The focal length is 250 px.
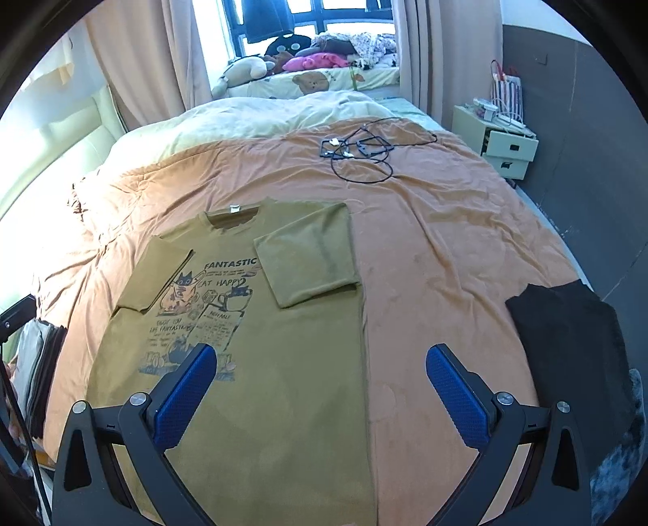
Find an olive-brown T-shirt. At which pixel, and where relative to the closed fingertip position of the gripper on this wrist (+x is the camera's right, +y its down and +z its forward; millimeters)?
[292,364], offset (-46, 94, 239)

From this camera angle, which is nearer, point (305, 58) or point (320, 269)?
point (320, 269)

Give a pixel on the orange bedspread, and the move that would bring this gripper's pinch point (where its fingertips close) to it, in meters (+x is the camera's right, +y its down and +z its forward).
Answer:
[438,259], offset (0.220, -0.071, 0.327)

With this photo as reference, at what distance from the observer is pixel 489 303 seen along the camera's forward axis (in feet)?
1.245

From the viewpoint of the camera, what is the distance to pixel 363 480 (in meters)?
0.249

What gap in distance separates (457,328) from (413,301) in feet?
0.292

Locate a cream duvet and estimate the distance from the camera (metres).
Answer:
[251,117], 0.975 metres

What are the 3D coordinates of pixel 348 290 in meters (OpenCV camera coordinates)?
(0.046, 0.023, 0.444)

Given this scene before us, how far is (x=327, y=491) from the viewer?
24.1cm

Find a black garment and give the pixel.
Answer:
[574,344]

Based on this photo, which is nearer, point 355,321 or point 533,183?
point 355,321

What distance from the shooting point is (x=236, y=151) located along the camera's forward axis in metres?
0.838

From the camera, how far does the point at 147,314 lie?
0.479m

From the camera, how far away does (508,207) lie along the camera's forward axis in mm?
523

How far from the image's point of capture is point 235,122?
0.937 meters

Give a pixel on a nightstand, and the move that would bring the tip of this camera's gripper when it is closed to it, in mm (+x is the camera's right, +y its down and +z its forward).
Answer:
(506, 149), offset (1001, -733, 868)

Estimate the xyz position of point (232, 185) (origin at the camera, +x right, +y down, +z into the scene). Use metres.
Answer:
(-0.285, -0.292, 0.745)

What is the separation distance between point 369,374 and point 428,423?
0.372ft

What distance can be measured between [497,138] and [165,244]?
60.55 inches

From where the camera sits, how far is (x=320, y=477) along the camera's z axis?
10.04 inches

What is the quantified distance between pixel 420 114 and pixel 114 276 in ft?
4.679
